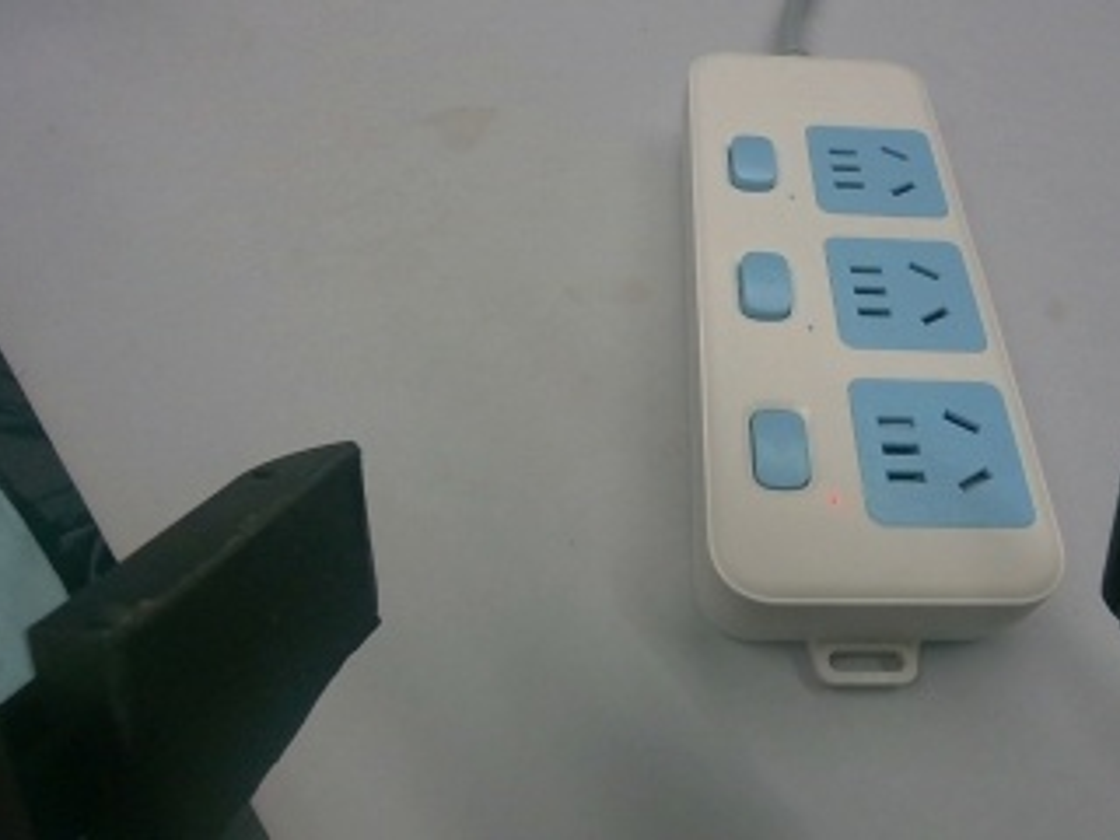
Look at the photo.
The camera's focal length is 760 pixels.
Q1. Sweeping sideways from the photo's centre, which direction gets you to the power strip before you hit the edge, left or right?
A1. right

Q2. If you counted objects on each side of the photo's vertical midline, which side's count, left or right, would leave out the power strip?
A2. left

